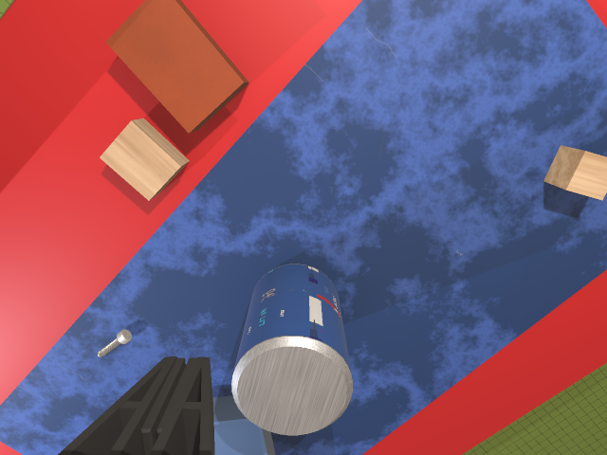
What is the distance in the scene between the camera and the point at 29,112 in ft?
0.985

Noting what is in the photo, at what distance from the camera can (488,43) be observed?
283mm

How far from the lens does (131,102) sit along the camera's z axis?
298 millimetres

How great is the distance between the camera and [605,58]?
0.286 metres

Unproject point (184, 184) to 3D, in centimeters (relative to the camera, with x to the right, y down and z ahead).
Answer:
(-9.3, -3.4, 31.8)

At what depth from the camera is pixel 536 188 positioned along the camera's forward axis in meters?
0.317

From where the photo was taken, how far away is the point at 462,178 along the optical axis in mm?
314

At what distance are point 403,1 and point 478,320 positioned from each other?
261 millimetres

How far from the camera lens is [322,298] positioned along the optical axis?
0.958 feet

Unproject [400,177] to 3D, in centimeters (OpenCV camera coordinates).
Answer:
(7.5, -3.8, 31.4)

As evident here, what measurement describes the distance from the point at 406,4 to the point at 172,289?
281 millimetres

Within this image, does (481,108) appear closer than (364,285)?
Yes

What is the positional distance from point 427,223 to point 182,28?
8.81 inches

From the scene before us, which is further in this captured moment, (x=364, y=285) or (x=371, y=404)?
(x=371, y=404)

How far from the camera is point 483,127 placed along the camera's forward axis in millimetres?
302

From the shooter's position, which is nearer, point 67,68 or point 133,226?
point 67,68

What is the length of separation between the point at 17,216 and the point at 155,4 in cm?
20.3
